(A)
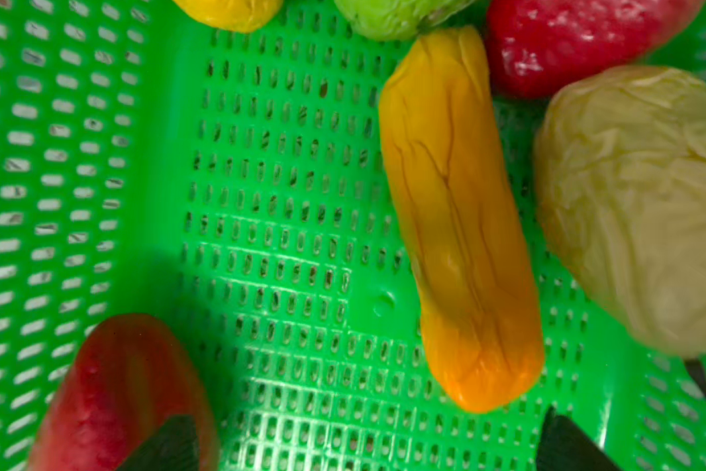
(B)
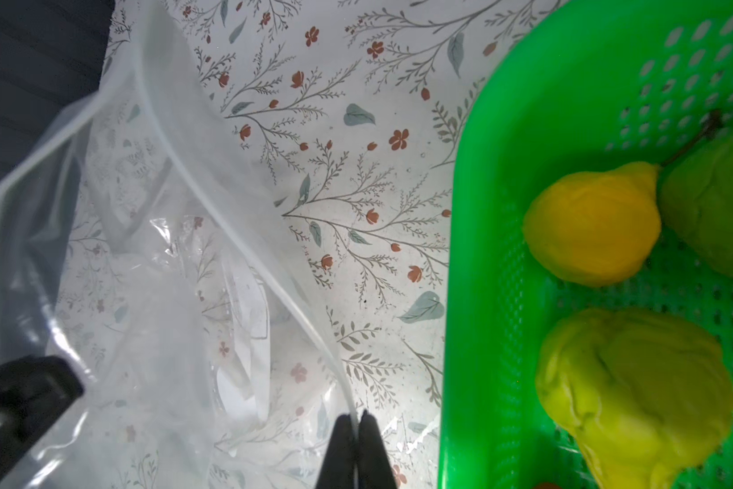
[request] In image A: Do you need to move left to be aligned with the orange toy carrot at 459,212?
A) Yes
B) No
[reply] B)
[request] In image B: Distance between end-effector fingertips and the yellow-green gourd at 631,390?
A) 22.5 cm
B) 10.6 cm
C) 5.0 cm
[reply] B)
